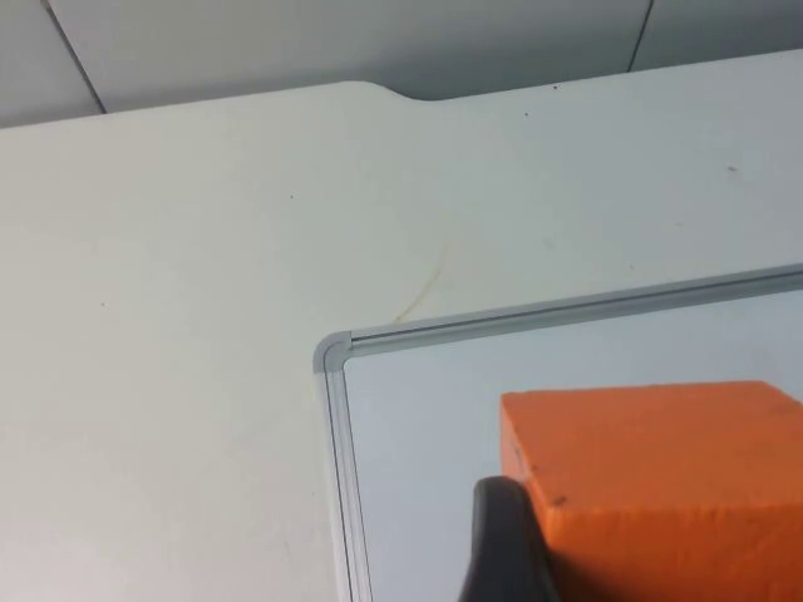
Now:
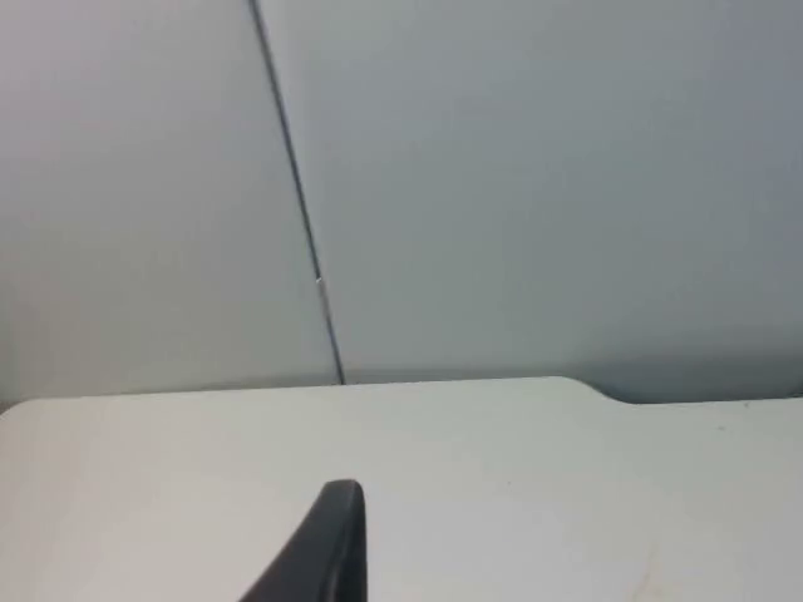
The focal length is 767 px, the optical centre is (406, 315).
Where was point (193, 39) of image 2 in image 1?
out of view
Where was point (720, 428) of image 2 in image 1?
[524, 114]
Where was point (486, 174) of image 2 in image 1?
out of view
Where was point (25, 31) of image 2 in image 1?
out of view
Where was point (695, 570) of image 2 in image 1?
[490, 253]
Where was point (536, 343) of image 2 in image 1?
[317, 39]
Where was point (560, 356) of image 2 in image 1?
[351, 59]
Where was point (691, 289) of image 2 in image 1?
out of view
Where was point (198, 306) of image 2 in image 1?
out of view
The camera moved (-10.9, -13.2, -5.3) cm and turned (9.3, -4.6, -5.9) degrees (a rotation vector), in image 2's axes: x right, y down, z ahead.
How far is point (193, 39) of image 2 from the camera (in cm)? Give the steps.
Match in image 1: out of view, so can't triangulate
Depth by eye ≈ 40.8 cm
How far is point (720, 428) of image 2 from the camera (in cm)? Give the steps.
Match in image 1: (524, 114)
Lens distortion: small
Without the rotation = (524, 114) rotated by (-9.3, 4.6, 5.9) degrees = (597, 256)
Disparity in y = 256 − 428 = -172 px
Pixels from centre = 256 − 315 = -59 px
Depth = (focal length × move down − pixels from centre × move ahead) ÷ disparity = (767 × (-13.2) − (-59) × (-5.3)) ÷ (-172) = (-10124.4 − 312.7) ÷ (-172) = -10437.1 ÷ (-172) = 60.7 cm
